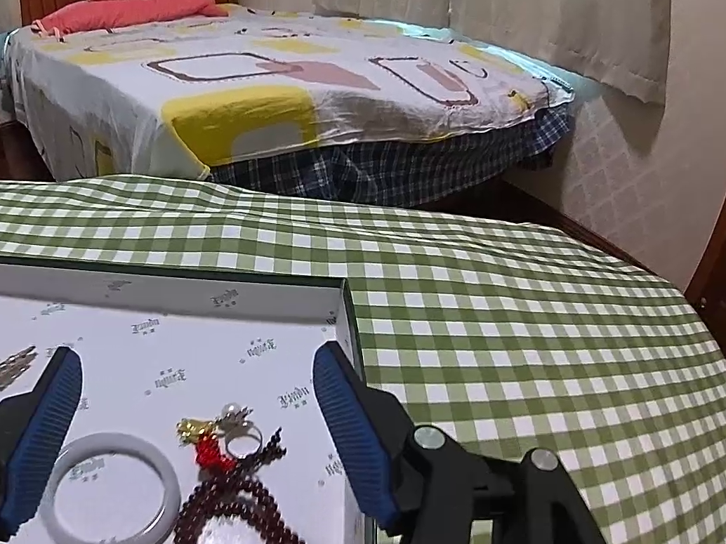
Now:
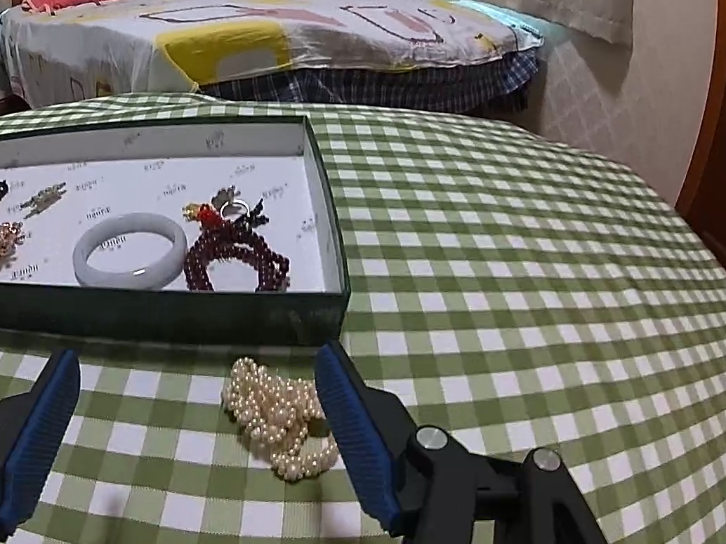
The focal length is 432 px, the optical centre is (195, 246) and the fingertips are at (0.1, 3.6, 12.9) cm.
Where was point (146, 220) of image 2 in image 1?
[130, 445]
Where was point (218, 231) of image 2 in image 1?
[220, 480]
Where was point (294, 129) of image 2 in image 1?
[327, 293]
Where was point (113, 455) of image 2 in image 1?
out of view
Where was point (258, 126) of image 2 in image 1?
[282, 287]
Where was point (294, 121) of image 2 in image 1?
[328, 283]
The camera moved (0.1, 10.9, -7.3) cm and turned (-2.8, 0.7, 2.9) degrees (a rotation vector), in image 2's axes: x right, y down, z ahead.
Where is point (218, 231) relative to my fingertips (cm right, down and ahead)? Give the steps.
In image 1: (220, 480)
Lens distortion: too large to triangulate
Depth by eye ~ 25.8 cm
Right of the camera = (x - centre x) * depth / focal length = (218 - 195) * 25.8 / 432 = 1.4 cm
Down from the camera = (y - centre y) * depth / focal length = (231 - 246) * 25.8 / 432 = -0.9 cm
Offset = (right, down, depth) - fingertips = (1.4, -0.9, 25.8) - (0.1, 3.6, 12.9) = (1.3, -4.5, 12.9) cm
Between the fingers? no
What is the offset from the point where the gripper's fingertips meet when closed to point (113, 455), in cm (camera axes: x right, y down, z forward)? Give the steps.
In image 1: out of view, so can't triangulate
Depth by eye ~ 15.7 cm
Right of the camera ~ -3.3 cm
Down from the camera ~ 8.4 cm
Offset = (right, down, depth) - fingertips = (-3.3, 8.4, 15.7) - (0.1, 3.6, 12.9) = (-3.4, 4.8, 2.8) cm
Between the fingers? no
